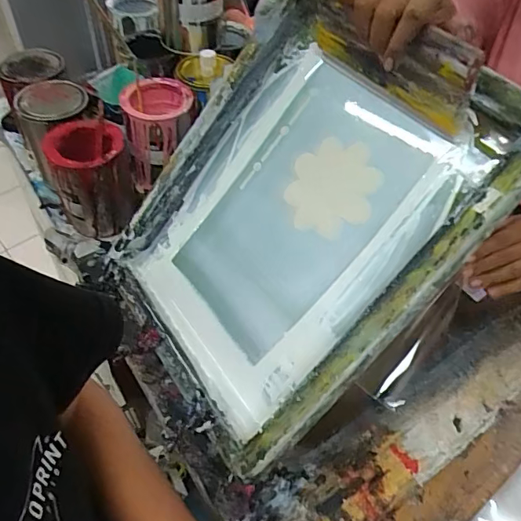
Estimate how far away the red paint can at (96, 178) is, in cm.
75.4
